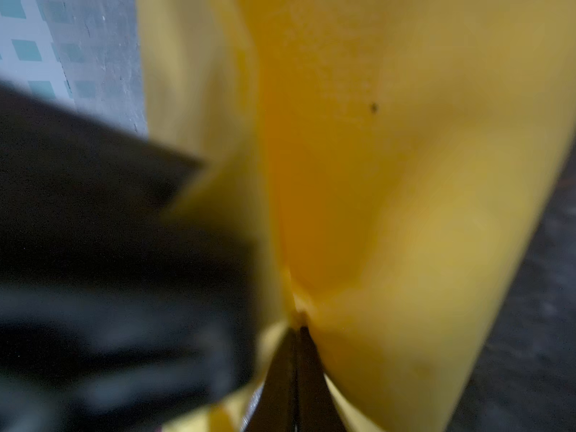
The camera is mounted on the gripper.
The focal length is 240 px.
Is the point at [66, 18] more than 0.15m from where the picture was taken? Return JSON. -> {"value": true}
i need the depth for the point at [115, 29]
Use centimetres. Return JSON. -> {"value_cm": 15.1}
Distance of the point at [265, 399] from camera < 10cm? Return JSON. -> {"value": true}
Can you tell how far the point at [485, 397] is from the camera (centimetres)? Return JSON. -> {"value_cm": 5.2}
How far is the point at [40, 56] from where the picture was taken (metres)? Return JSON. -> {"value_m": 0.452}
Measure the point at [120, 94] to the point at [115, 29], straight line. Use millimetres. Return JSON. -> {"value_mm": 49}
